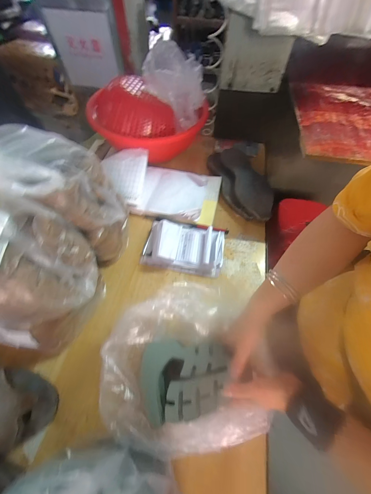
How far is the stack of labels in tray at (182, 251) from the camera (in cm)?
55.1
